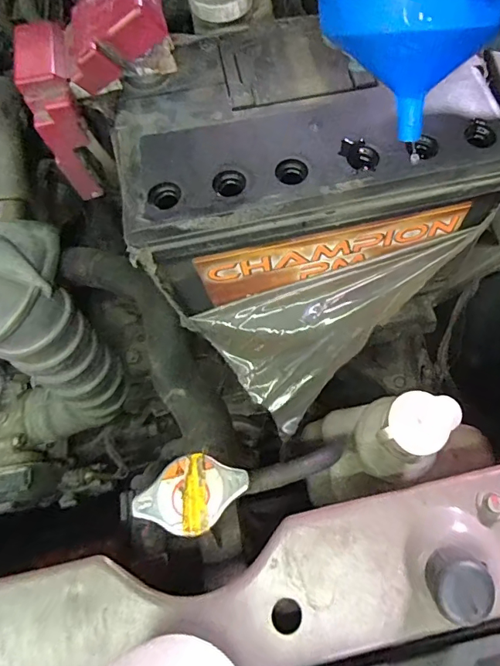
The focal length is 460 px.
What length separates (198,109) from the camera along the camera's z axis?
11.73 inches

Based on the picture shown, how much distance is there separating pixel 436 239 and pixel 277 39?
19.1cm

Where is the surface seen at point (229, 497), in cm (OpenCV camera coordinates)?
(-1.0, 9.2, 28.2)

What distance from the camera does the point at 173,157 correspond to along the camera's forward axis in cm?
28.7

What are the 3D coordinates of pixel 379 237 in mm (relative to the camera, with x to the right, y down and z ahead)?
(96, -71, 325)

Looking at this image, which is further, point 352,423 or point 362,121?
point 352,423

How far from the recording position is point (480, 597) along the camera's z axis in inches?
9.20

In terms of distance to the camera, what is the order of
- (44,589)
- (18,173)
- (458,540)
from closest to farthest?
1. (458,540)
2. (44,589)
3. (18,173)

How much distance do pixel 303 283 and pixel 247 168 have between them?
0.386 feet

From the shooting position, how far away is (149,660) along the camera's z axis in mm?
227

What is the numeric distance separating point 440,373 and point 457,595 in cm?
27.9

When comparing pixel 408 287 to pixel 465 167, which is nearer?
pixel 465 167

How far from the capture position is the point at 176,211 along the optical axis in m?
0.273

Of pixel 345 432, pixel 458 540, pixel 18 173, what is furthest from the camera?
pixel 345 432

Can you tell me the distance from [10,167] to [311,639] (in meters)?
0.341

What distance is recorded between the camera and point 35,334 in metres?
0.334

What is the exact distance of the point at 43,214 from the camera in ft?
1.287

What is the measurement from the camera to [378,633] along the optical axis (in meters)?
0.257

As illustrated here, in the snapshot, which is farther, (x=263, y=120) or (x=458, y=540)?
(x=263, y=120)

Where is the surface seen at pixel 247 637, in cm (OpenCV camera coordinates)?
(0.1, 15.6, 26.7)

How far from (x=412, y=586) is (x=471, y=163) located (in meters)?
0.245

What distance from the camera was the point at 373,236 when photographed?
32.3 centimetres

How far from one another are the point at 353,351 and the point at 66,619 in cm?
23.3
